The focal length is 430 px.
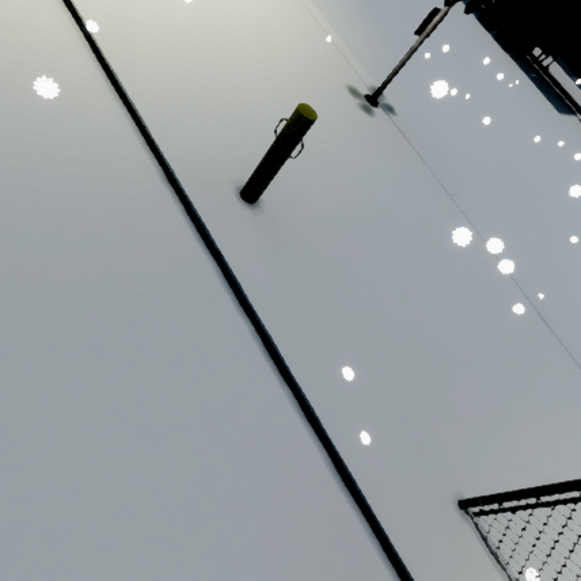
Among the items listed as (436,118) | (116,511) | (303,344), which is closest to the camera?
(116,511)

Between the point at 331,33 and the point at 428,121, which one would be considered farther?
the point at 428,121

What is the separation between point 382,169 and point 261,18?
325 centimetres

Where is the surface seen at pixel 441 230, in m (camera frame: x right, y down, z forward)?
(2.26, -0.90, 6.87)

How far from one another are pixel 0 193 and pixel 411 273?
463cm

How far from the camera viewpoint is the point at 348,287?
16.1ft

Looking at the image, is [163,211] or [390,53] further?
[390,53]

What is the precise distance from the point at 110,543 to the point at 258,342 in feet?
6.54

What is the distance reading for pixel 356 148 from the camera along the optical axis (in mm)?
6749

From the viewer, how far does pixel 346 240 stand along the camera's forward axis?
5375 mm

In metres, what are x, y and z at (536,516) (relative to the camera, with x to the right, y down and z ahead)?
(2.54, 2.37, 4.67)

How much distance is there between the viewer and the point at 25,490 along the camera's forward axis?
2464 mm

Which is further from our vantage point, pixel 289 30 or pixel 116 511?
pixel 289 30

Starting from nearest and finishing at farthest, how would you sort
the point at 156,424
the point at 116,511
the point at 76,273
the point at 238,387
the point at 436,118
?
the point at 116,511
the point at 156,424
the point at 76,273
the point at 238,387
the point at 436,118

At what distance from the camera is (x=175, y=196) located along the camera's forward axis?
4.40 metres

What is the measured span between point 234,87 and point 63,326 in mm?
4077

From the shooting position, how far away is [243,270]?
13.7 feet

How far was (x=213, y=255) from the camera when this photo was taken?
424 centimetres

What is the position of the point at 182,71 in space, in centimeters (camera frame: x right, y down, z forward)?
(-134, -267, 533)

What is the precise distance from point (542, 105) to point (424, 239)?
1392cm

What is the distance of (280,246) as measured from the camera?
15.3 feet

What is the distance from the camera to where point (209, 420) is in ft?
11.0

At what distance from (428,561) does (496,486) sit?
4.41 ft
